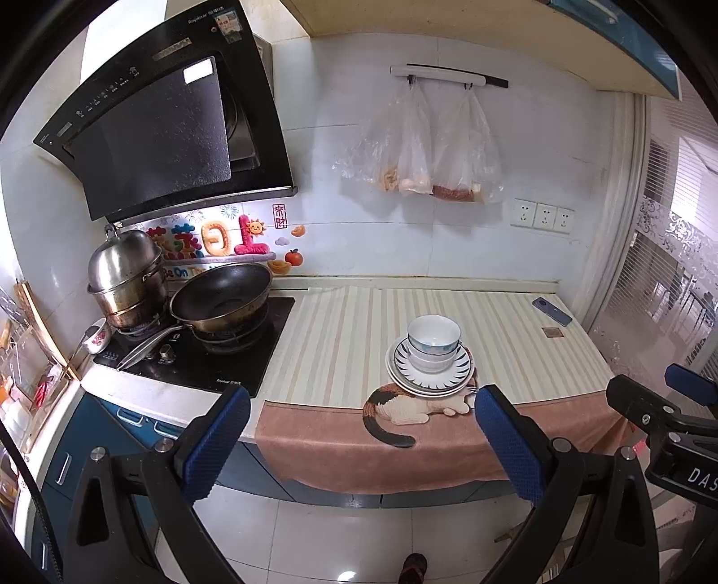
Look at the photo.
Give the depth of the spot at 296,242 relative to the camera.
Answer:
833 mm
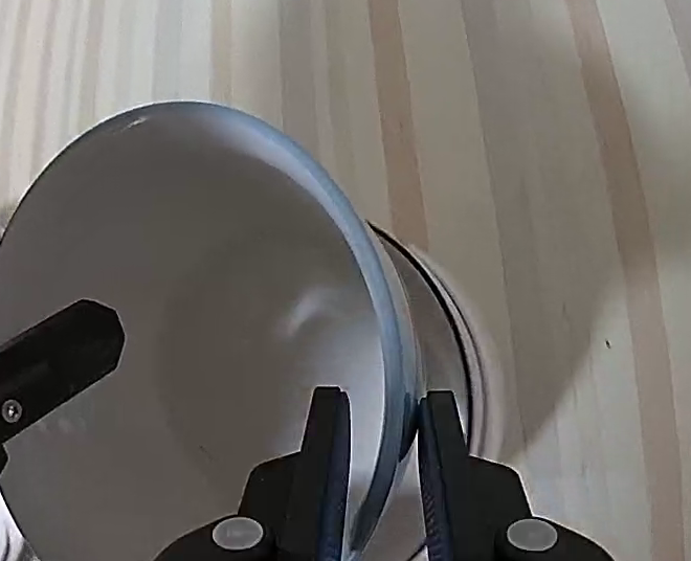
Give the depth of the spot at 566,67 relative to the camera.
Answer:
219 mm
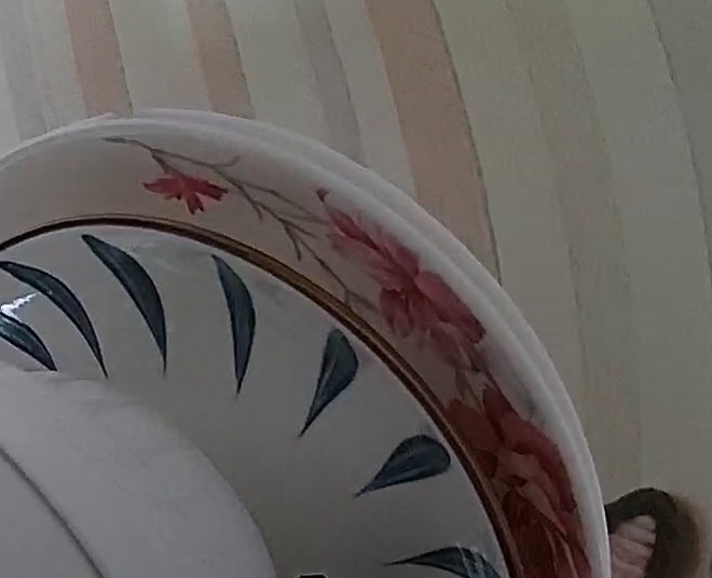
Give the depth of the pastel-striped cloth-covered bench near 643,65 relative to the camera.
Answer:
113 mm
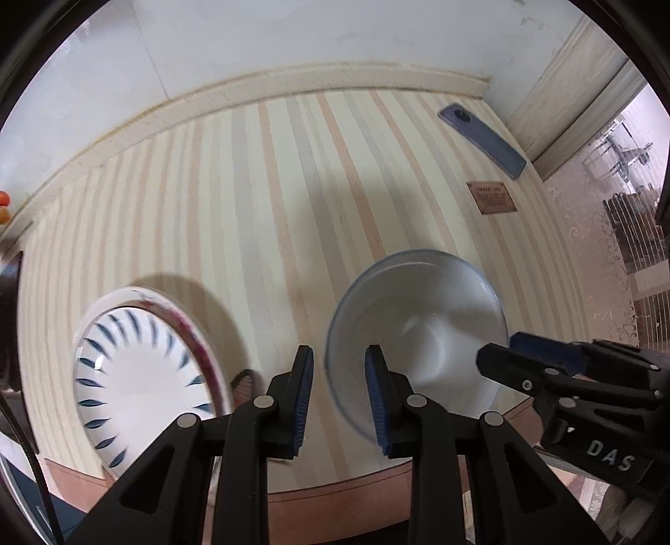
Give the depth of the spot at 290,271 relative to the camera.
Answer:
229 mm
